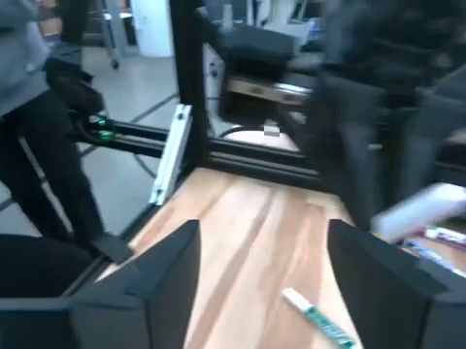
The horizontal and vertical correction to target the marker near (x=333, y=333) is 8.1 cm right and 18.1 cm down.
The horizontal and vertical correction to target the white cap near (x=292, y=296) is 4.9 cm right and 17.2 cm down.
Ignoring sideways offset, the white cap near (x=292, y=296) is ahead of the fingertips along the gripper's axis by 16.2 cm.
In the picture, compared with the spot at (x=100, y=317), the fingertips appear higher.
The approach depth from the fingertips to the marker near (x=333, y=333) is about 12.4 cm.
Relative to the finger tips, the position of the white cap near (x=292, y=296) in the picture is lower.
